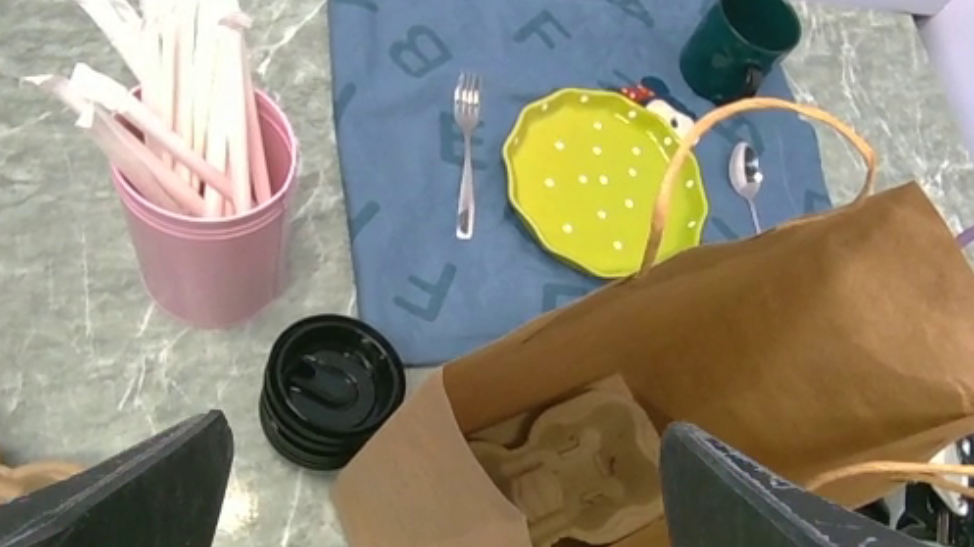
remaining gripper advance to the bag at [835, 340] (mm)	187
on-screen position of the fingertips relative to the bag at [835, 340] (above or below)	below
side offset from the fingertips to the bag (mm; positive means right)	200
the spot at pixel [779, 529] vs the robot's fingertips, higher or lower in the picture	lower
